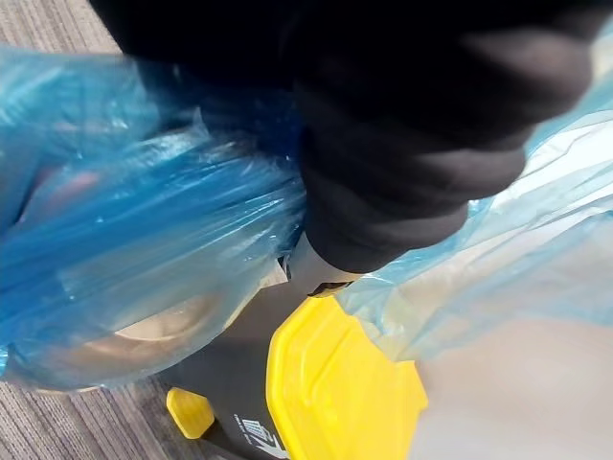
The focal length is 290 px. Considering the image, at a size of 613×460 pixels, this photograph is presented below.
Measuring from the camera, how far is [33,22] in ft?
1.710

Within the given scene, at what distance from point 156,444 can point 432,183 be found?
2.400 feet

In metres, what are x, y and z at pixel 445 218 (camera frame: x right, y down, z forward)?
(0.033, -0.005, 0.072)

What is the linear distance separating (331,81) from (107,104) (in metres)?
0.071

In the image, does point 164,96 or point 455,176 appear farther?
point 164,96

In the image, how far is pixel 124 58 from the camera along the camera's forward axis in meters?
0.091

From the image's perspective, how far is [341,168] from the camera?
7.0 cm

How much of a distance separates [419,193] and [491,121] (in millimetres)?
22

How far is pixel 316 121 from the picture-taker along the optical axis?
0.218ft

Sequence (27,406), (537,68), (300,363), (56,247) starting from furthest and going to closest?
(27,406), (300,363), (56,247), (537,68)

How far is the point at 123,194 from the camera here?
0.277ft

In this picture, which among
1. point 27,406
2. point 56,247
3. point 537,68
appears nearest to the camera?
point 537,68

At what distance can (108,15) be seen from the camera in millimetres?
72

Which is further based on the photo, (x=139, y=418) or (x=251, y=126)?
(x=139, y=418)

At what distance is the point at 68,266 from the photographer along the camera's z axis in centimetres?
8.2

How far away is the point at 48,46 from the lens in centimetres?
53.5

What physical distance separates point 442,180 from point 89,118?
0.315 feet

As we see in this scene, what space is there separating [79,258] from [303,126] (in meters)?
0.073

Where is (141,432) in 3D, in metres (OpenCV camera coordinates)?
(-0.330, 0.369, 0.551)

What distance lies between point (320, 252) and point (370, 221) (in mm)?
22

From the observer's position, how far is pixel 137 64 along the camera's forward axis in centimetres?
9.0

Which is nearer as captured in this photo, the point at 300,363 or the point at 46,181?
the point at 46,181

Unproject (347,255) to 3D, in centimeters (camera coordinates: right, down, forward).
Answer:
(1.0, 0.5, 8.4)
